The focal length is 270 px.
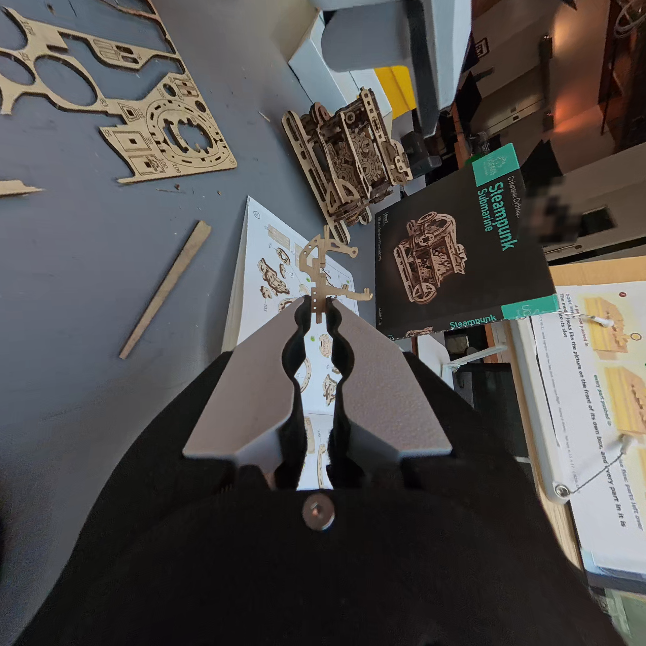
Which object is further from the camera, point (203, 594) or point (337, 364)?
point (337, 364)

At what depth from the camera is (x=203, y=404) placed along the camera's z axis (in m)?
0.076

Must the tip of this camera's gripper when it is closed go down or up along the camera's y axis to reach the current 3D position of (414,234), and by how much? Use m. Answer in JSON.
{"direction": "up", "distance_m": 0.097}

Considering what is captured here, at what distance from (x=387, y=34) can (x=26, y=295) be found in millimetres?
206

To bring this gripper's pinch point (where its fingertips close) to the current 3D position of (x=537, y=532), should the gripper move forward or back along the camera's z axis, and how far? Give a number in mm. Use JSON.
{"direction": "back", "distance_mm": 102}

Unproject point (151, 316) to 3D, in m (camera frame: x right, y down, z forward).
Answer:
(-0.087, -0.003, 0.139)

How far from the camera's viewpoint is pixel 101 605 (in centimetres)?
4.0

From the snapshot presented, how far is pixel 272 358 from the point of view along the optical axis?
0.093 metres

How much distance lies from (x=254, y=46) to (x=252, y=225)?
7.75 inches

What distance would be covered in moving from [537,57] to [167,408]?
7406 mm

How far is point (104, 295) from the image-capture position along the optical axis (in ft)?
0.417

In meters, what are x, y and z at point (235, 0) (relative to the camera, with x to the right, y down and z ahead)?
(-0.080, -0.294, 0.247)

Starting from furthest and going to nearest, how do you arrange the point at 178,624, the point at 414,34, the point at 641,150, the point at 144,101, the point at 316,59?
the point at 641,150 → the point at 316,59 → the point at 144,101 → the point at 414,34 → the point at 178,624

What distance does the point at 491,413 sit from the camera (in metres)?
1.082

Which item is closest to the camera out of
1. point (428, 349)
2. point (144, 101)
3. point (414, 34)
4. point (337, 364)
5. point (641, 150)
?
point (337, 364)

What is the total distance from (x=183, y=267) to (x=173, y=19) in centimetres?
18.4

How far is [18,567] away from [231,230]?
0.184m

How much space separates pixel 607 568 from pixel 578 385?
166 millimetres

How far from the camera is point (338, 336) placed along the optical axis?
0.104 meters

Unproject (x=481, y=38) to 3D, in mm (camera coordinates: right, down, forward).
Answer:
(2462, -4410, 4206)

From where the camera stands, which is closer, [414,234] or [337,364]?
[337,364]

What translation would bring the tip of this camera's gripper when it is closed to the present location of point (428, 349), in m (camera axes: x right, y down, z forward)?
(0.179, 0.058, 0.304)

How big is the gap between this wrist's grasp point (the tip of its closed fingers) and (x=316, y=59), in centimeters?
29.7

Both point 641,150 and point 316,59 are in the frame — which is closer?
point 316,59

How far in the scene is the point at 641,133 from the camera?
441.2 centimetres

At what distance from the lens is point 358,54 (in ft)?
0.476

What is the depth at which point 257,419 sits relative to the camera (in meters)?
0.072
